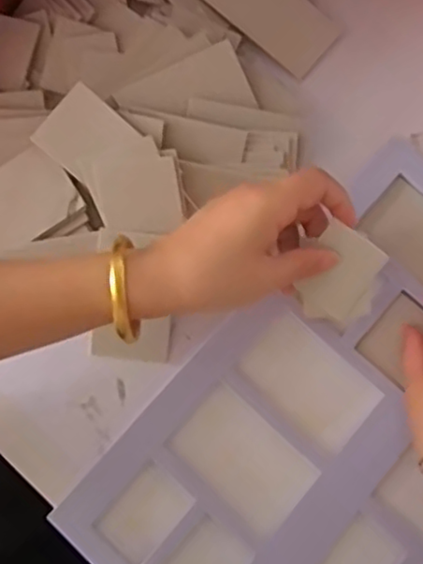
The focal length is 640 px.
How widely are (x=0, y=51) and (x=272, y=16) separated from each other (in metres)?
0.206

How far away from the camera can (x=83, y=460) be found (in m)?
0.459

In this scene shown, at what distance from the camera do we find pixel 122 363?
46.7cm

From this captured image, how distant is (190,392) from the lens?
0.448 metres

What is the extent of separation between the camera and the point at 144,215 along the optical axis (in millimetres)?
441

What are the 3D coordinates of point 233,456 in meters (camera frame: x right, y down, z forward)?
(0.017, 0.113, 0.442)

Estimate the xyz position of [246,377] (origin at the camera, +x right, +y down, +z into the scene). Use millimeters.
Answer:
(26, 62, 444)

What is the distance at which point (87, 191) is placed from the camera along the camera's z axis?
0.446 meters

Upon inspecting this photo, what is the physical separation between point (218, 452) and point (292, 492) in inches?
2.14

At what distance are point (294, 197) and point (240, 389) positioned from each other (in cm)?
14.2

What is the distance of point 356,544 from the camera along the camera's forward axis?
42.5 cm

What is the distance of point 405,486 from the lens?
1.397 feet

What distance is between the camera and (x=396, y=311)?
0.440m

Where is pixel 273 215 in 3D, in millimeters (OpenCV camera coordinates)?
(37, -39, 372)

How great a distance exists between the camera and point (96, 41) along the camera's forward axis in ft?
1.510

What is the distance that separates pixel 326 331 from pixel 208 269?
4.75 inches

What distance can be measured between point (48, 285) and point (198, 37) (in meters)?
0.208

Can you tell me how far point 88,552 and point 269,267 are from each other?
0.217 metres
